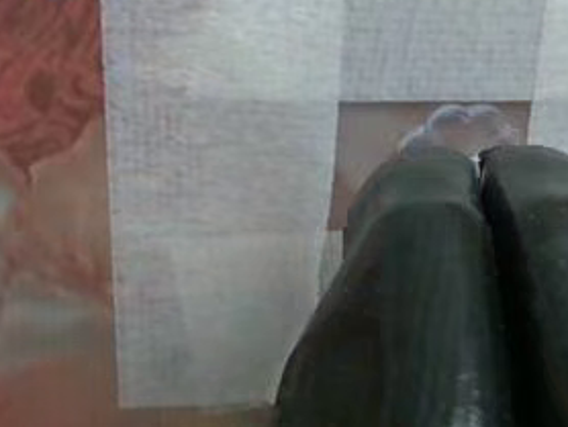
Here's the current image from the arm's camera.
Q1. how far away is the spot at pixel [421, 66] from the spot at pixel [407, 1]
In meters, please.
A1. 0.011 meters

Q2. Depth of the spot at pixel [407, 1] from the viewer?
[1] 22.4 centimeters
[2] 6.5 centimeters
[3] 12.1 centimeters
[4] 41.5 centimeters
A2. 3

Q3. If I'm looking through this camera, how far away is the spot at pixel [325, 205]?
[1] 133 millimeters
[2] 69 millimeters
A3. 1

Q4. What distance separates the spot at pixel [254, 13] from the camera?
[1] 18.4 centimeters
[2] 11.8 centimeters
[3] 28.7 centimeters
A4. 2

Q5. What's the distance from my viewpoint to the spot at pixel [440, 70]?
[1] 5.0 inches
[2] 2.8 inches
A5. 1

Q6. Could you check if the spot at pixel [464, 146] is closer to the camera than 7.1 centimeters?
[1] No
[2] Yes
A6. 1

